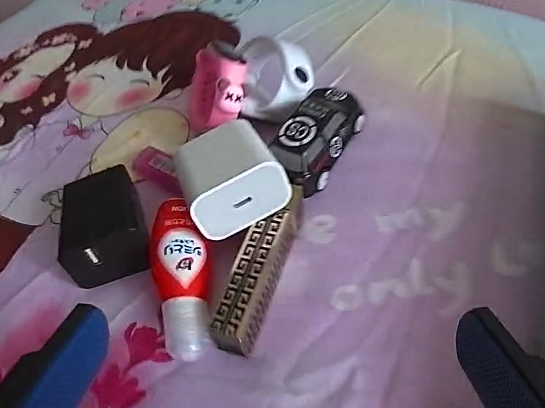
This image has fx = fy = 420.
If a crop box centered on the red tube located at (x=179, y=270) were slid until it was centered on the black toy car located at (x=319, y=138), would it slide right or left? Answer in JSON. Answer: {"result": "right"}
In a swap of the pink can located at (x=217, y=87) and the black charger located at (x=101, y=233), is the black charger located at (x=101, y=233)'s trip across the image toward the right or left? Answer in JSON. Answer: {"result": "right"}
Someone faces the lens and wants the white charger located at (x=234, y=182). Starting from the black charger located at (x=101, y=233), which way should they reach, their right or left? Answer in JSON. Answer: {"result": "left"}
For a vector drawn from the white charger located at (x=234, y=182) to the black toy car located at (x=319, y=138) in image coordinates, does its horizontal component point left or right? Answer in JSON. Answer: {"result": "right"}
Using screen coordinates where y increases downward, is the dy needed to move a cursor from the black charger located at (x=101, y=233) to the black toy car located at (x=319, y=138) positive or negative? Answer in JSON. Answer: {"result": "negative"}
Cropping slivers off the image's upper edge, which object is lost sooner, the white charger located at (x=234, y=182) or the pink can located at (x=217, y=87)? Answer in JSON. Answer: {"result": "the pink can"}
